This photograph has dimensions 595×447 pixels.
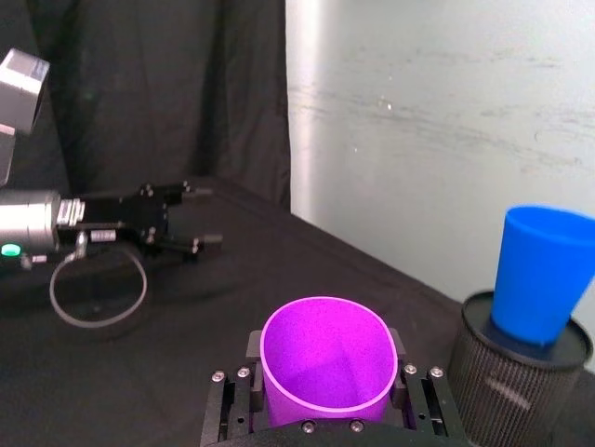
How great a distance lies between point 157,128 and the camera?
0.803 meters

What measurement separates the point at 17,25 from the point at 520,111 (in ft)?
2.846

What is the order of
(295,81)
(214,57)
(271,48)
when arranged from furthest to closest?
(295,81) → (271,48) → (214,57)

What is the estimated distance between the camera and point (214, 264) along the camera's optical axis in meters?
0.515

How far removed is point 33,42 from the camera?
644mm

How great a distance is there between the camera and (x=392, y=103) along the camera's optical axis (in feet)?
2.636

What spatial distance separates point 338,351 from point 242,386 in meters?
0.050

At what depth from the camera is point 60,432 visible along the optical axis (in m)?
0.277

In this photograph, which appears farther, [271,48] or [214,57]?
[271,48]

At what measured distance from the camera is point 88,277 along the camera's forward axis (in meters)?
0.465

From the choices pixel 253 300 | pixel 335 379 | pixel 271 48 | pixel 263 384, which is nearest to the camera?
pixel 263 384

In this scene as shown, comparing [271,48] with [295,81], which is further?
[295,81]

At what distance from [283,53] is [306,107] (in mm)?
168

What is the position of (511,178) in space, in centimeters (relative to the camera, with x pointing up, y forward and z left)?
(8.2, 64.9, -38.4)

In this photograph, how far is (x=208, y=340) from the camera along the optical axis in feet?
1.230

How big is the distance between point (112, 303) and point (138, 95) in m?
0.510

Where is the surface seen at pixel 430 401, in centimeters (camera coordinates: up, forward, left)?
(-6.4, 13.1, -4.8)

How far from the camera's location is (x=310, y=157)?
3.475ft

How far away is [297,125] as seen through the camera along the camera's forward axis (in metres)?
1.060

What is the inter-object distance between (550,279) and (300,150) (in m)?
0.897

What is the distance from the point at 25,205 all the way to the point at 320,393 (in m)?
0.311

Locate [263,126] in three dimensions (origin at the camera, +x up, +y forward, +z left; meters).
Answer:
(0.255, 0.955, 0.087)

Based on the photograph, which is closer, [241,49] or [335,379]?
[335,379]
